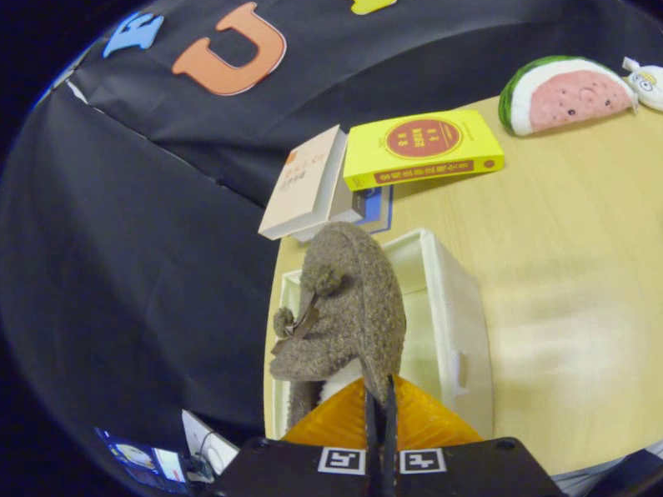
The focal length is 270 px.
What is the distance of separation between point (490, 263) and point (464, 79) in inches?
22.92

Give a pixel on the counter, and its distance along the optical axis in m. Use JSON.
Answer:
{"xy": [585, 288], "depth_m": 0.207}

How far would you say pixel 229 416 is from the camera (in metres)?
0.80

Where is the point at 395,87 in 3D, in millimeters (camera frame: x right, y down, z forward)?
(138, -491, 575)

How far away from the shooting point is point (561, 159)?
11.82 inches

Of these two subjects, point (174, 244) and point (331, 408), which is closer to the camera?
point (331, 408)

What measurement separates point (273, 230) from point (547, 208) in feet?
1.58

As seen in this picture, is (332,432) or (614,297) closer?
(332,432)

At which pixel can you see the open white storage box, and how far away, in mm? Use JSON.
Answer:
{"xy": [455, 321], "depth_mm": 182}

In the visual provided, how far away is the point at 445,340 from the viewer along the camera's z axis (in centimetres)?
16.1

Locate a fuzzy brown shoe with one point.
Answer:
[343,313]

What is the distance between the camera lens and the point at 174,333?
2.620 ft

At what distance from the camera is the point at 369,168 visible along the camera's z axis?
423mm

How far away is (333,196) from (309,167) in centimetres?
12.0

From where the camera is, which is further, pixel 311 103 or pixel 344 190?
pixel 311 103

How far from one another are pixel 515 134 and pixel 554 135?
0.265 ft

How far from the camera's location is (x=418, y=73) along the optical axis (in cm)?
52.2

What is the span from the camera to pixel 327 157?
0.50 m

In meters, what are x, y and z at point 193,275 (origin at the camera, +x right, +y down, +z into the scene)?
(-0.514, 0.104, 0.888)

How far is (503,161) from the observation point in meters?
0.35
